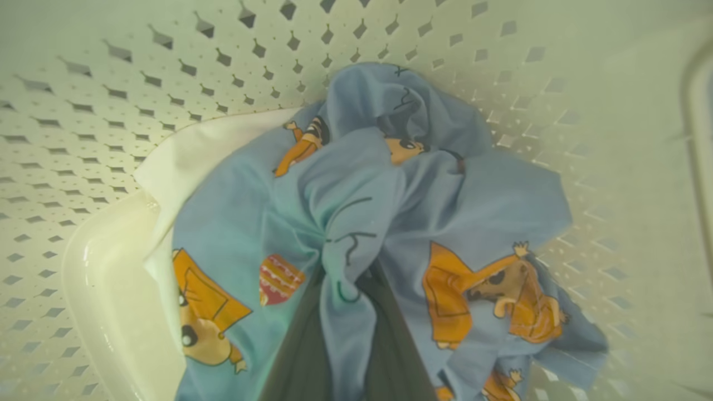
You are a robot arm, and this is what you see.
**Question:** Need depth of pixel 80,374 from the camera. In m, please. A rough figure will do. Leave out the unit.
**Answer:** 0.14

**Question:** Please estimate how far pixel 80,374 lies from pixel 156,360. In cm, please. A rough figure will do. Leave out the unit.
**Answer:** 4

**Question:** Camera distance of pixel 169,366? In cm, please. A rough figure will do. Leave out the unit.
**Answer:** 16

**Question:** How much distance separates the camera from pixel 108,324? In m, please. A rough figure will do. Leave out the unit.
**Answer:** 0.15

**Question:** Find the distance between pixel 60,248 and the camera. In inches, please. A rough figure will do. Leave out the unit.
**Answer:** 5

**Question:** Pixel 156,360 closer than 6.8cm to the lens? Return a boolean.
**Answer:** False

